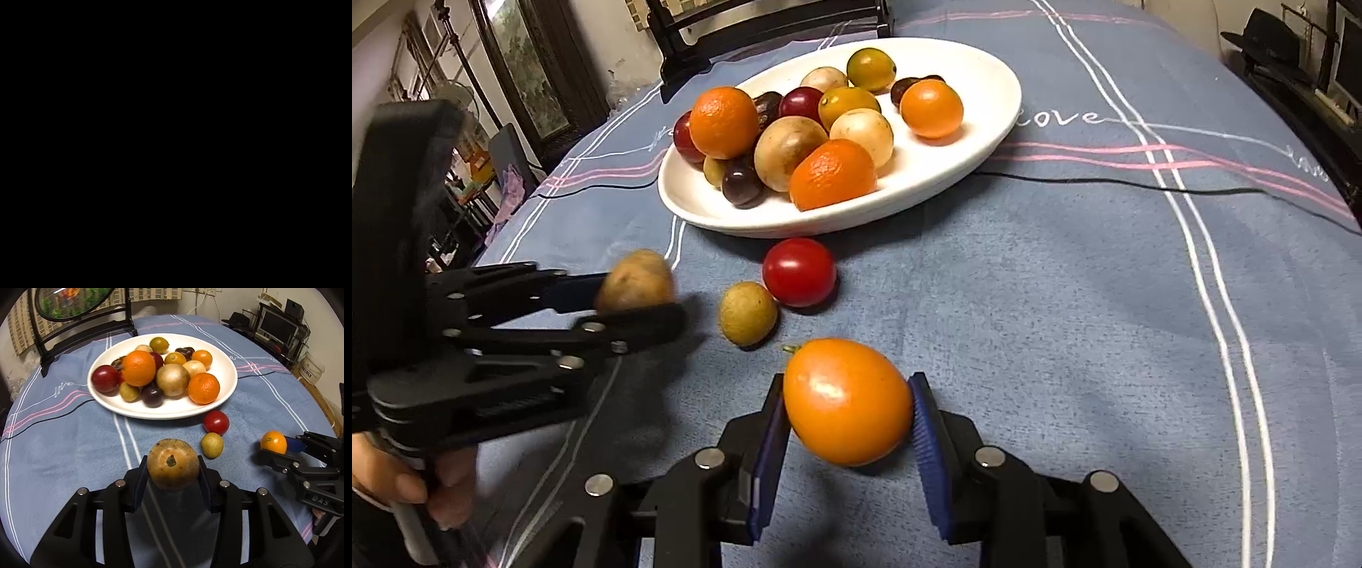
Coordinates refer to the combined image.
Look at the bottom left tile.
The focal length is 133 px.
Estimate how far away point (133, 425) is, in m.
0.158
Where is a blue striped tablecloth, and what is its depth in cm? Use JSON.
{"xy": [64, 456], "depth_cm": 13.1}
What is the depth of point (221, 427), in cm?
14.5
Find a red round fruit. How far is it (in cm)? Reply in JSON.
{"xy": [216, 421], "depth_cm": 14.5}
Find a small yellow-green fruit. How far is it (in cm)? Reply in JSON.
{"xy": [211, 445], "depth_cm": 13.1}
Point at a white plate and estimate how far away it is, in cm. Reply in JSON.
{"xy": [227, 378], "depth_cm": 19.6}
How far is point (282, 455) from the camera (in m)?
0.096
